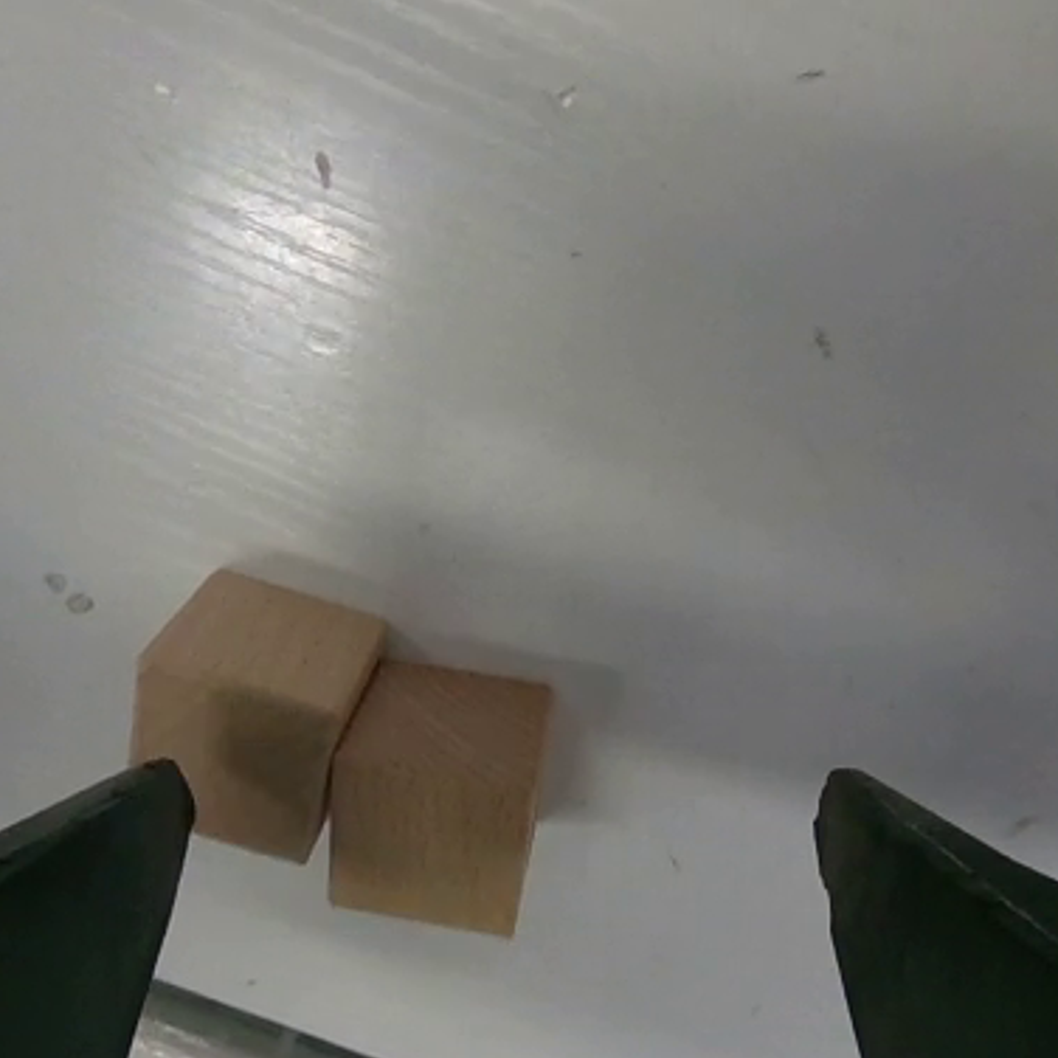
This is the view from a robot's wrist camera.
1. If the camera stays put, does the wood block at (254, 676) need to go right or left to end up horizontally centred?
Right.
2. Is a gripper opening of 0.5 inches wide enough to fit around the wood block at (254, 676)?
No.
